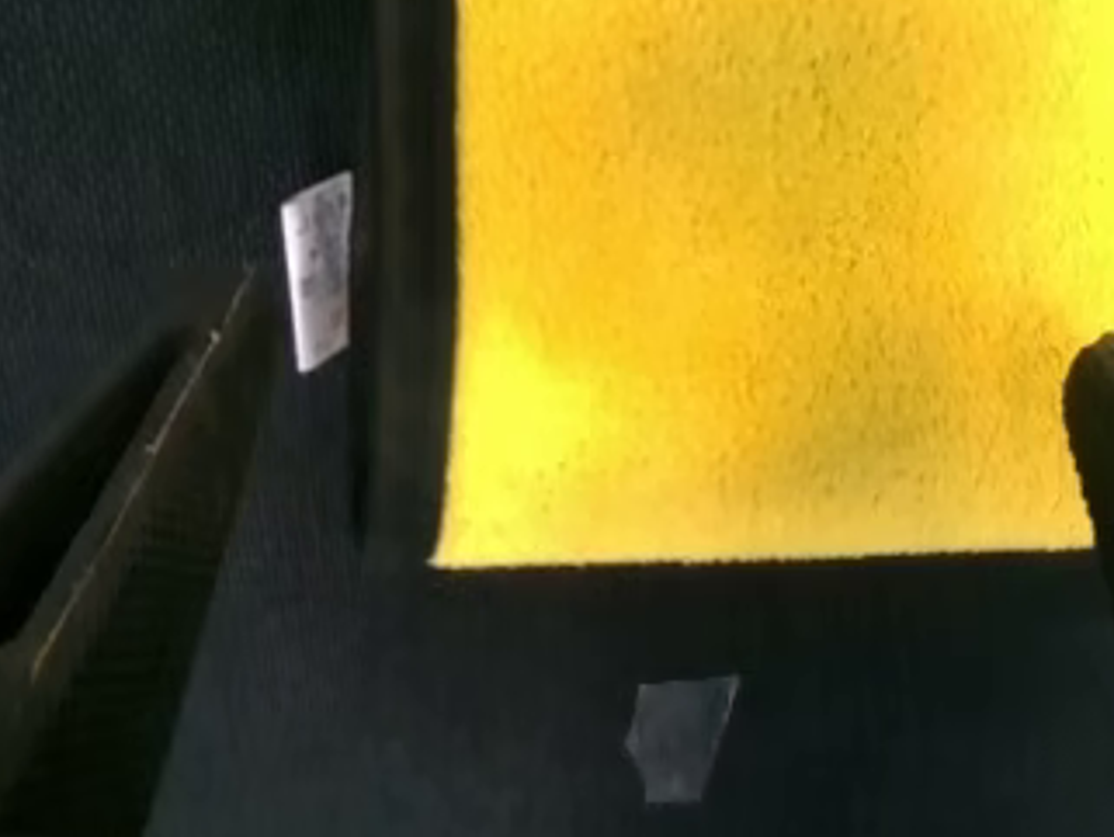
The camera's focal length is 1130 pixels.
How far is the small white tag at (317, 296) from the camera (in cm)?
16.9
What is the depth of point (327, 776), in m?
0.187
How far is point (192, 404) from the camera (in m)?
0.106
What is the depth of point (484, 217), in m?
0.154
